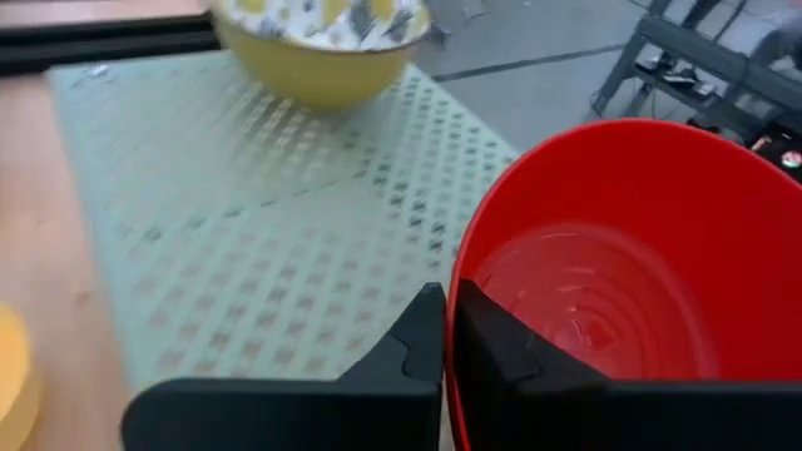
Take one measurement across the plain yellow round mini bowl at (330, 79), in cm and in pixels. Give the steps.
Real size ≈ 8.4 cm
Edge pixels: (234, 53), (407, 59)
Apparent size = √((407 − 234)² + (59 − 53)²) = 173 px
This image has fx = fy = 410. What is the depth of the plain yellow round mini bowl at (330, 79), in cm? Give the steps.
Depth = focal length × real size ÷ apparent size = 410 × 8.4 ÷ 173 = 19.9 cm
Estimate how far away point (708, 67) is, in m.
1.866
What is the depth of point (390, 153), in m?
0.223
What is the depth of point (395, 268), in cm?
17.2
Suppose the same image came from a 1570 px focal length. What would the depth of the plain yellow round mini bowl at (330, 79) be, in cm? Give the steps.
Depth = focal length × real size ÷ apparent size = 1570 × 8.4 ÷ 173 = 76.2 cm
